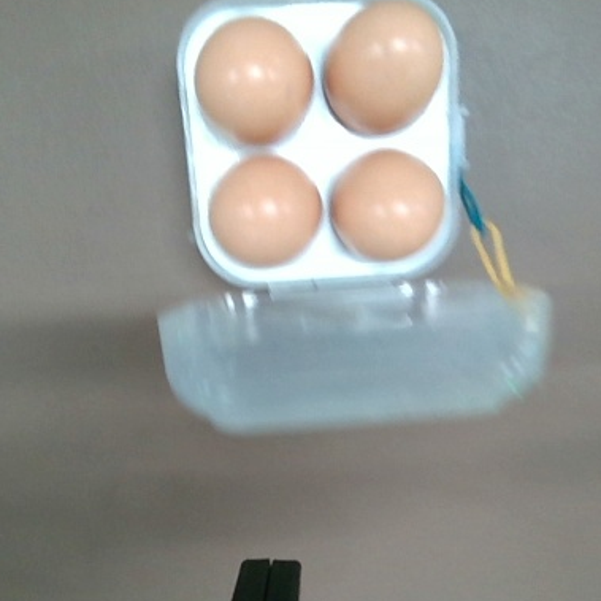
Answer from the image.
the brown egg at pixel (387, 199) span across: 4.0 centimetres
